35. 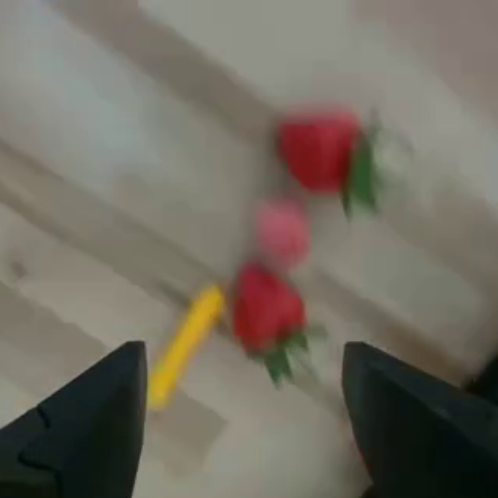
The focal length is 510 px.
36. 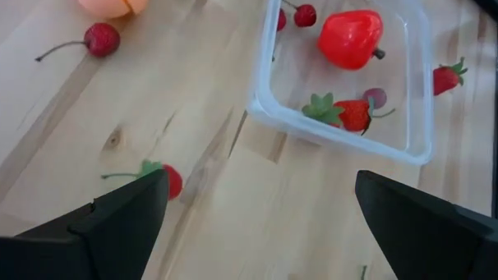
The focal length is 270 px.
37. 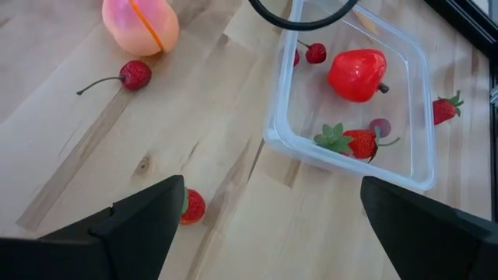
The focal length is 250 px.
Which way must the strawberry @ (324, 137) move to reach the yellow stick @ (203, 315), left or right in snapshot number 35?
left
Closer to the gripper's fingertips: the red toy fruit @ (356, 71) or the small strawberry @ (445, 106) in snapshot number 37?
the red toy fruit
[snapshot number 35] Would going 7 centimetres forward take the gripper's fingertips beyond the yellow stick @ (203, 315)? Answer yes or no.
no
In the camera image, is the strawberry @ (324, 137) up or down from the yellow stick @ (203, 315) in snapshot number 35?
up
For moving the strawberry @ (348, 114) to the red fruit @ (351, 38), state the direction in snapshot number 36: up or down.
up
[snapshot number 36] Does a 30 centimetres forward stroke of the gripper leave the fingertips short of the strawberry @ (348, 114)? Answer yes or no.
no
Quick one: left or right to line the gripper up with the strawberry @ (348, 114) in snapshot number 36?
right
